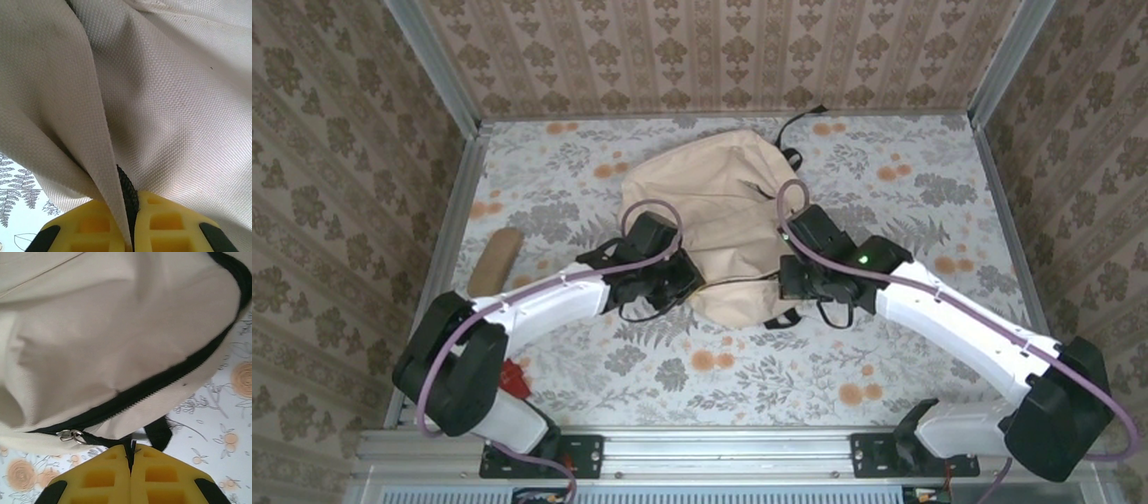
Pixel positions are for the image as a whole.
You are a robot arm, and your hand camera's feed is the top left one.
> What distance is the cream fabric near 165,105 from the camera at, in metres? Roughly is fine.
0.09m.
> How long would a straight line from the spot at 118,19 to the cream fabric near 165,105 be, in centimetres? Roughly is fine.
4cm.
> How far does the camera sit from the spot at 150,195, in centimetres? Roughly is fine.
8cm.
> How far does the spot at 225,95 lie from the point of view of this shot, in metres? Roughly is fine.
0.10m.
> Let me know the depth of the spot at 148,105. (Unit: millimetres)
89mm.
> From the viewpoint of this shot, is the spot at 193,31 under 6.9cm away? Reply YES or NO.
NO.
